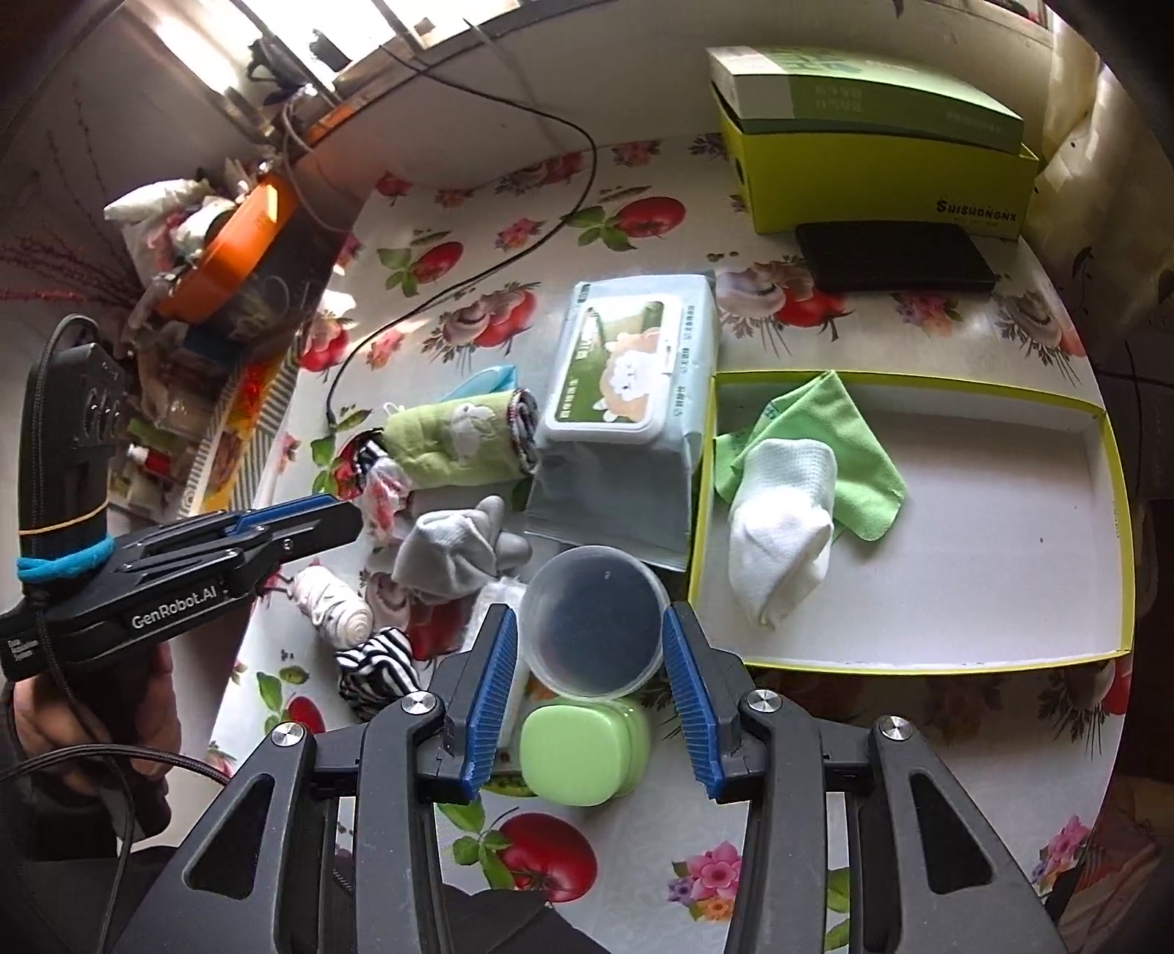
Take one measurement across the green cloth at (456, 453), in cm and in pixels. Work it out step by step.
Actual span ≈ 5.8 cm
Opposite edges: (448, 401), (462, 486)
Span in the image = √((462 − 448)² + (486 − 401)²) = 86 px
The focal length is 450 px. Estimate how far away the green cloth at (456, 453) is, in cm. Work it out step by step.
Distance from the camera = focal length × actual span / span in the image = 450 × 5.8 / 86 = 30.3 cm
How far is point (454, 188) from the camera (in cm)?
48.5
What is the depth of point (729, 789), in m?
0.064
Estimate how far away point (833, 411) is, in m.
0.211
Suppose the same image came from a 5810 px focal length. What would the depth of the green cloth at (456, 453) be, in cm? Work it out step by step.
Distance from the camera = focal length × actual span / span in the image = 5810 × 5.8 / 86 = 391.8 cm
